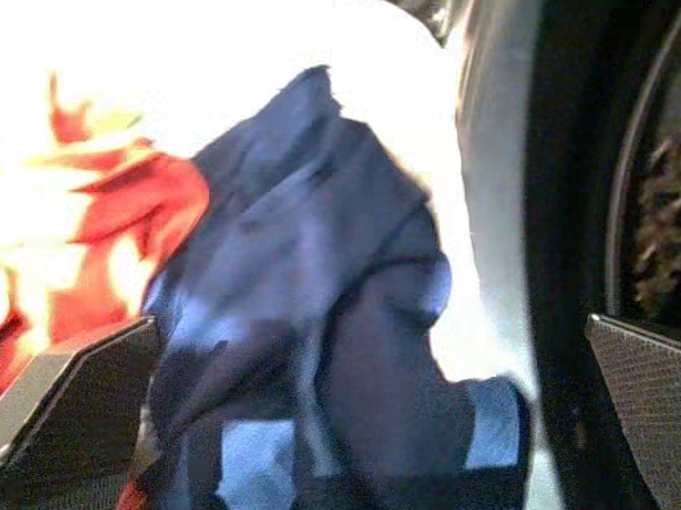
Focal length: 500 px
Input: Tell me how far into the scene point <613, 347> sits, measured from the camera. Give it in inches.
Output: I'd estimate 3.6in.
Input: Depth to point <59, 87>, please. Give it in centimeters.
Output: Around 23.9cm.
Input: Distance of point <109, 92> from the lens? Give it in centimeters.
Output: Looks like 24.6cm.
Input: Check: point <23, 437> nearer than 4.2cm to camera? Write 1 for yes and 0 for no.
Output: 0
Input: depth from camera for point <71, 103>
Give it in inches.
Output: 9.4in, roughly.
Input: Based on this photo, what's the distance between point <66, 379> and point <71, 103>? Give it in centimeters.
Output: My estimate is 21.0cm.
